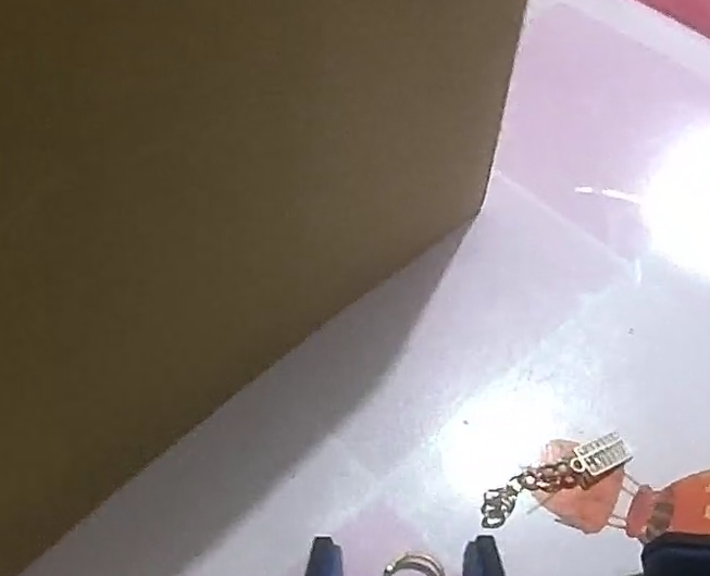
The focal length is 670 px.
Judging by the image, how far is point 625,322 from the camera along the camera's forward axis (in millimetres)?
155

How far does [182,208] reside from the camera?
0.099 meters

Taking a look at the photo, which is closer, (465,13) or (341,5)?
(341,5)

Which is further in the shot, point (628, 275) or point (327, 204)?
point (628, 275)

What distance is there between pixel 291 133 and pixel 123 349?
0.045m

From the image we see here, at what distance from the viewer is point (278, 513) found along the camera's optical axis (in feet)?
0.404

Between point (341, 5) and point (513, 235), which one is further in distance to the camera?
point (513, 235)

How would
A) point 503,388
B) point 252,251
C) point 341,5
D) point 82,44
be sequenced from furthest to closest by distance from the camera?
point 503,388, point 252,251, point 341,5, point 82,44

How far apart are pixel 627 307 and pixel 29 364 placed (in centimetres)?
13.5

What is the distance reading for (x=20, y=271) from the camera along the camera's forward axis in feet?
0.268

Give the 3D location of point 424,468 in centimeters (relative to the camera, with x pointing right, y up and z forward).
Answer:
(1.4, -3.6, 12.9)

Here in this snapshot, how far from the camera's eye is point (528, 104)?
0.209m

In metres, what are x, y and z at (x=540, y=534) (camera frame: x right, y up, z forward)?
(0.036, -0.047, 0.120)

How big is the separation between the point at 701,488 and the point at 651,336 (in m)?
0.041

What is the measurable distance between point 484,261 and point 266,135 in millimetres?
80

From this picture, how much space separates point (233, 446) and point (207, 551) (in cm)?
2.3

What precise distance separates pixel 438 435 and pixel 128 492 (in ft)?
0.213

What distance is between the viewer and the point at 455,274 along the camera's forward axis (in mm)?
163

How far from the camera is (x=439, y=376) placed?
14.4 cm

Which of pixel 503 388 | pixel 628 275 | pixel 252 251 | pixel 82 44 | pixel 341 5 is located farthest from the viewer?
pixel 628 275

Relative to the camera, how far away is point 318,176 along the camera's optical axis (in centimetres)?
11.9

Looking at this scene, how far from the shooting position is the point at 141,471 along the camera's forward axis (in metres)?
0.128

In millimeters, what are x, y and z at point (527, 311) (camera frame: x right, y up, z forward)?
(41, -5, 156)
